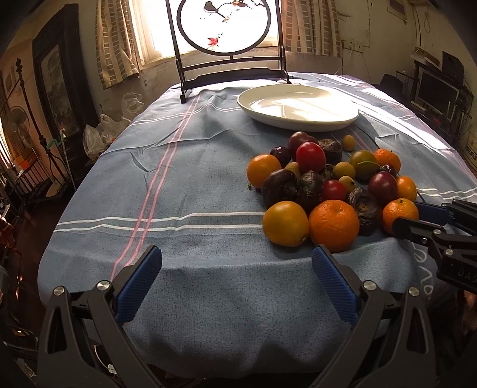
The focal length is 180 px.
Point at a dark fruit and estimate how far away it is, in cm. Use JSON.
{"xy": [280, 186], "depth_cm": 16.3}
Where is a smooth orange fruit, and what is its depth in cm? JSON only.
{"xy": [285, 225], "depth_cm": 13.6}
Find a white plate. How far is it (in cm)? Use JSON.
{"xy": [305, 108], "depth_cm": 34.6}
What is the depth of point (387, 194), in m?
0.14
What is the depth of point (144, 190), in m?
0.23
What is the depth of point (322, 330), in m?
0.09
